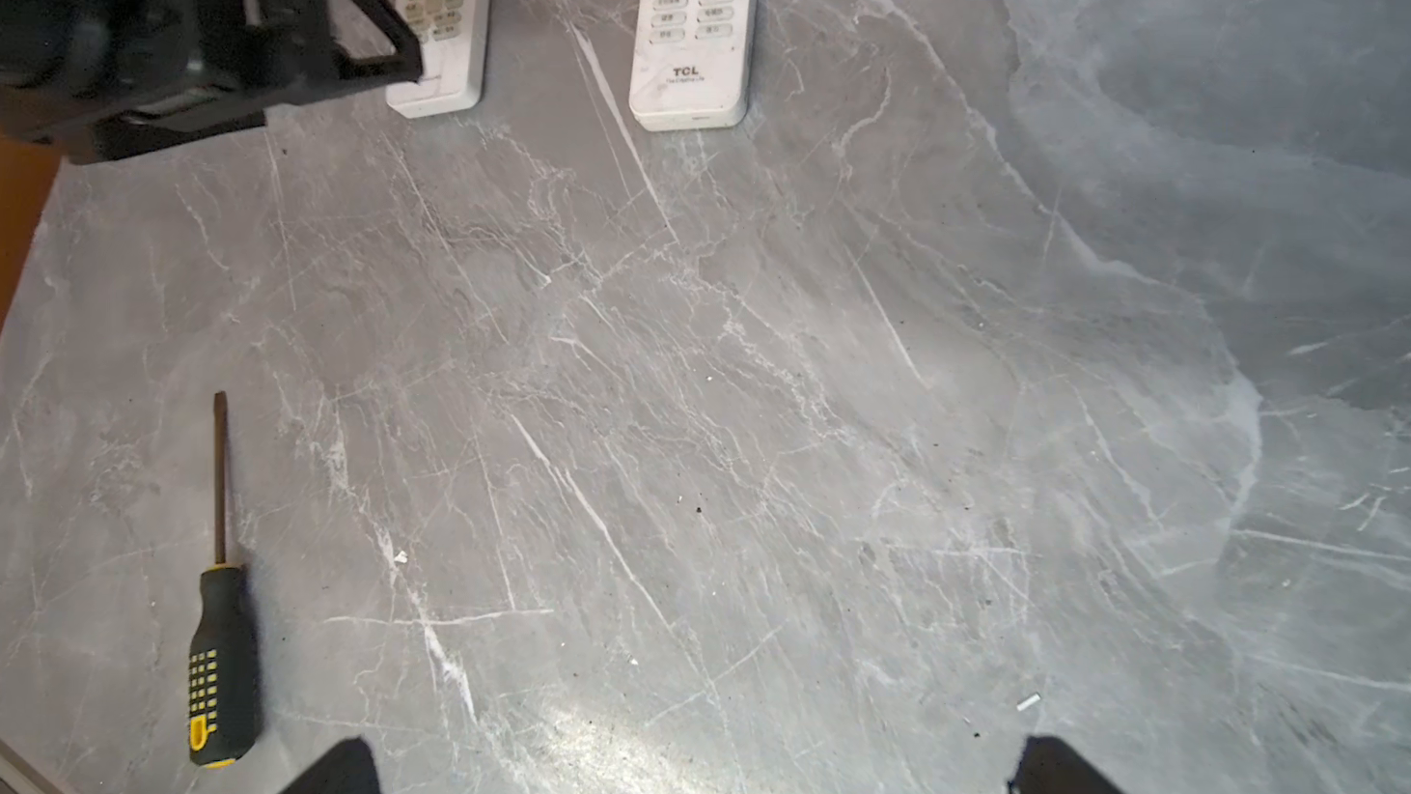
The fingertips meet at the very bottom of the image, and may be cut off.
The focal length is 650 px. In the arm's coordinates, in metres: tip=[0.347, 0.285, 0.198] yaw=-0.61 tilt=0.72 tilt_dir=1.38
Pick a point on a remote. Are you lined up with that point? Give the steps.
Remote: pixel (693, 34)
Spot straight below the gripper: (835, 614)
Offset right in the image ~ -0.053 m
Offset up in the image ~ 0.245 m
Image right, in the arm's axes = (cos(yaw), sin(yaw)) = (cos(-0.61), sin(-0.61)) = (0.820, -0.573)
Image up, in the arm's axes = (-sin(yaw), cos(yaw)) = (0.573, 0.820)
Move = offset right * image right + offset up * image up = -0.053 * (0.820, -0.573) + 0.245 * (0.573, 0.820) = (0.097, 0.231) m
New position = tip + move = (0.347, 0.285) + (0.097, 0.231) = (0.444, 0.516) m
Length of the move = sqrt(0.097**2 + 0.231**2) = 0.251 m
Lined up (within 0.02 m)? 0.251 >= 0.02, so no
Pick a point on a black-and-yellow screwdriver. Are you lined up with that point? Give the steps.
Black-and-yellow screwdriver: pixel (224, 649)
Spot straight below the gripper: (835, 614)
Offset right in the image ~ -0.311 m
Offset up in the image ~ -0.026 m
Image right, in the arm's axes = (cos(yaw), sin(yaw)) = (cos(-0.61), sin(-0.61)) = (0.820, -0.573)
Image up, in the arm's axes = (-sin(yaw), cos(yaw)) = (0.573, 0.820)
Move = offset right * image right + offset up * image up = -0.311 * (0.820, -0.573) + (-0.026) * (0.573, 0.820) = (-0.270, 0.157) m
New position = tip + move = (0.347, 0.285) + (-0.270, 0.157) = (0.077, 0.442) m
Length of the move = sqrt((-0.270)**2 + 0.157**2) = 0.312 m
Lined up (within 0.02 m)? 0.312 >= 0.02, so no
